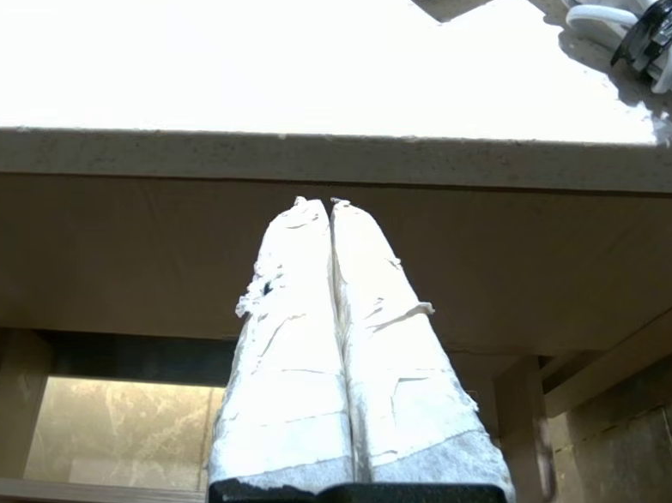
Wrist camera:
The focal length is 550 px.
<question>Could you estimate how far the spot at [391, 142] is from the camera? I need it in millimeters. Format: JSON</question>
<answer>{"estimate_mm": 266}</answer>
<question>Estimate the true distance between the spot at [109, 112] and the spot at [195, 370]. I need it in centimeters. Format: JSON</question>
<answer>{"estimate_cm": 60.0}</answer>
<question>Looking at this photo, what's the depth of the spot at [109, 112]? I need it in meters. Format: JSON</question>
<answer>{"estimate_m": 0.259}</answer>
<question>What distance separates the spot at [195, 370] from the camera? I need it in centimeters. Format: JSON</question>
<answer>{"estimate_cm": 79.8}</answer>
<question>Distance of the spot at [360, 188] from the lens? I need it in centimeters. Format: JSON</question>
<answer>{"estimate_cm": 33.1}</answer>
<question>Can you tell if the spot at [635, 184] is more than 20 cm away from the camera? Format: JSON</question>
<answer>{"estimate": true}</answer>
